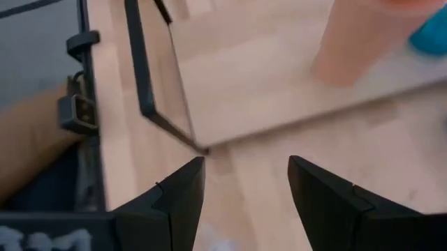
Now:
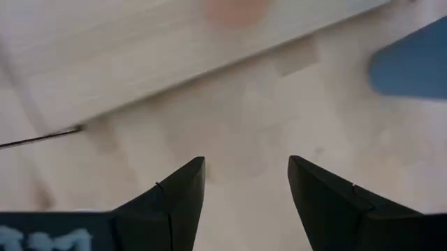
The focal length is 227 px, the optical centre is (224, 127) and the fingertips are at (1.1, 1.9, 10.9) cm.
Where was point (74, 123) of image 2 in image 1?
[206, 145]
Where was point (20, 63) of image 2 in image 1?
[191, 100]
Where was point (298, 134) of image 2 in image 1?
[388, 177]
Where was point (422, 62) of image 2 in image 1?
out of view
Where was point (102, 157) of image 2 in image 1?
[219, 180]
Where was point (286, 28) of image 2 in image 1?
[375, 88]
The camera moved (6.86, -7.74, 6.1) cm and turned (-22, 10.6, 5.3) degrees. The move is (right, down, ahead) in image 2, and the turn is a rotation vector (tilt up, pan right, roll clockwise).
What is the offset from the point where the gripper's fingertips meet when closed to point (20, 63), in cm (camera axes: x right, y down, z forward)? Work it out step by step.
Same point in image 1: (191, 100)
Lens distortion: small
With the camera's turn undone = (191, 100) rotated by (22, -10.6, -5.3) degrees = (131, 4)
Parallax in x = 131 - 20 = 111 px
Pixels from centre = 131 - 224 = -93 px
Depth = (focal length · move right - pixels from centre · move ahead) / parallax = (227 · 6.86 - (-93) · 6.1) / 111 = (1557.22 - (-567.3)) / 111 = 2124.52 / 111 = 19.1 cm
Right of the camera ≈ -17.4 cm
Down from the camera ≈ -5.5 cm
From the fingertips = (right, down, depth) - fingertips = (-17.4, -5.5, 19.1) - (1.1, 1.9, 10.9) = (-18.5, -7.4, 8.2) cm
Between the fingers? no
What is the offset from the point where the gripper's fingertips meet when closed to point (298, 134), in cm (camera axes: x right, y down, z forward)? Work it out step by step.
Same point in image 1: (388, 177)
Lens distortion: small
With the camera's turn undone = (388, 177) rotated by (22, -10.6, -5.3) degrees = (331, 76)
Parallax in y = 76 - 134 = -58 px
Pixels from centre = 76 - 127 = -51 px
Depth = (focal length · move down - pixels from centre · move ahead) / parallax = (227 · (-7.74) - (-51) · 6.1) / (-58) = (-1756.98 - (-311.1)) / (-58) = -1445.88 / (-58) = 24.9 cm
Right of the camera ≈ 8.3 cm
Down from the camera ≈ 0.9 cm
From the fingertips = (right, down, depth) - fingertips = (8.3, 0.9, 24.9) - (1.1, 1.9, 10.9) = (7.2, -1.0, 14.0) cm
Between the fingers? no
